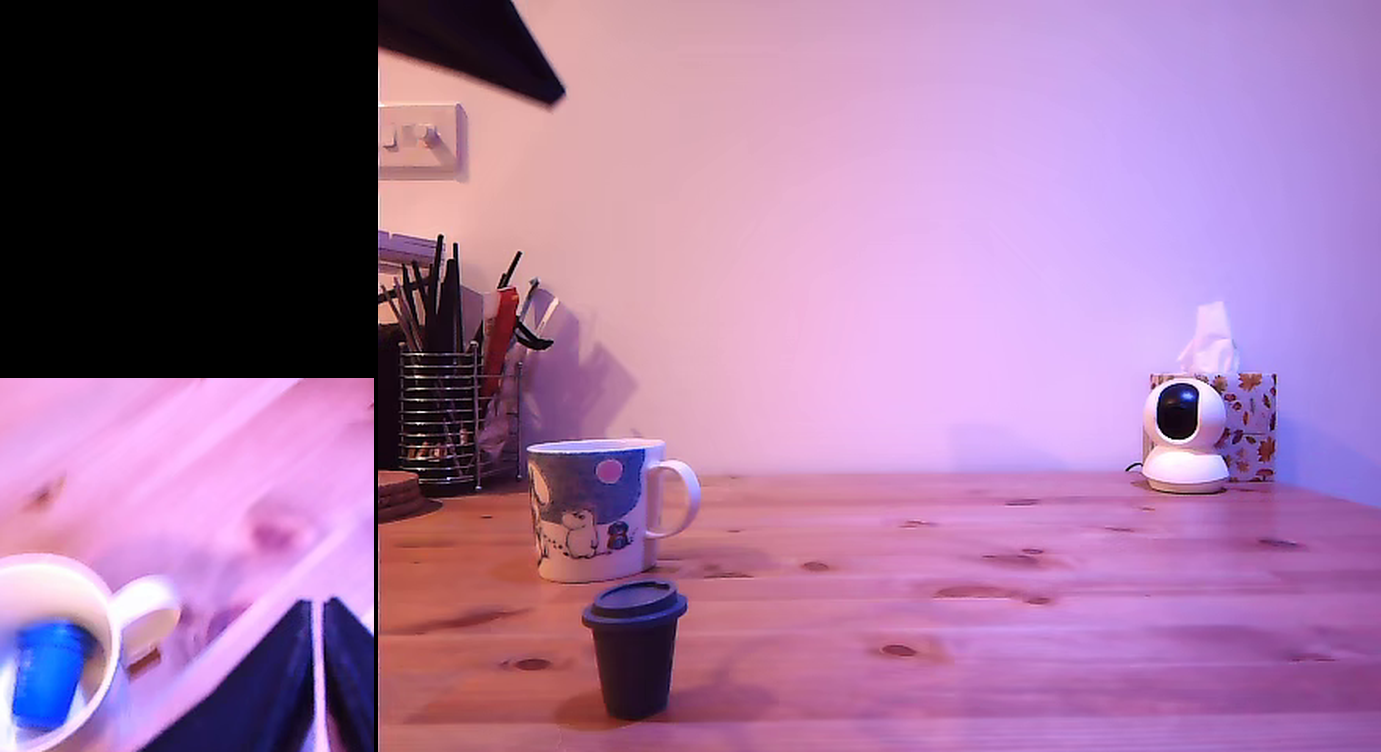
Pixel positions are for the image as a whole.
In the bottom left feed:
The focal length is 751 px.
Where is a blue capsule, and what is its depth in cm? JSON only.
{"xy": [50, 672], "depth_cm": 34.6}
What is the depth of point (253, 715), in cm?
8.8
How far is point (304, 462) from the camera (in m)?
0.460
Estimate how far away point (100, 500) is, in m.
0.439
